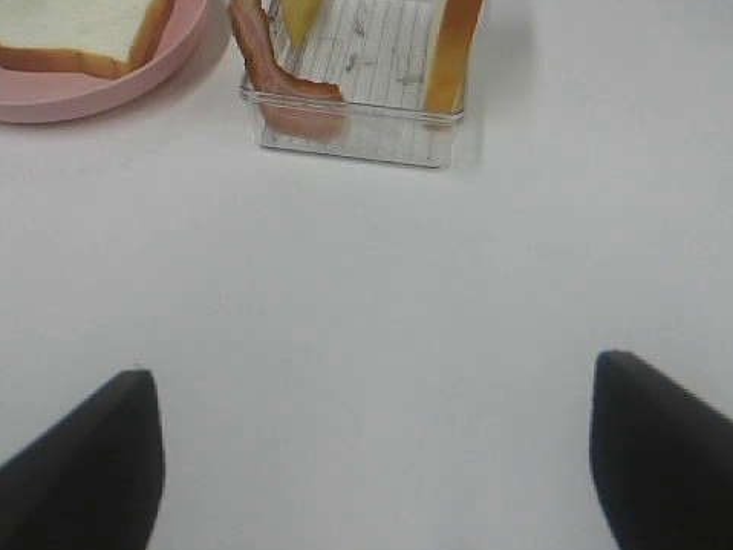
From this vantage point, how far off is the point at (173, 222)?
Its depth is about 0.433 m.
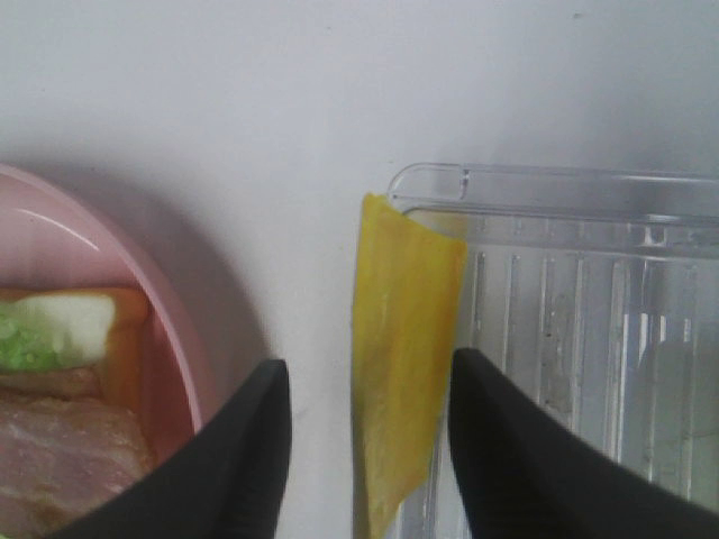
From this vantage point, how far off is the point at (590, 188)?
Its depth is about 0.184 m.
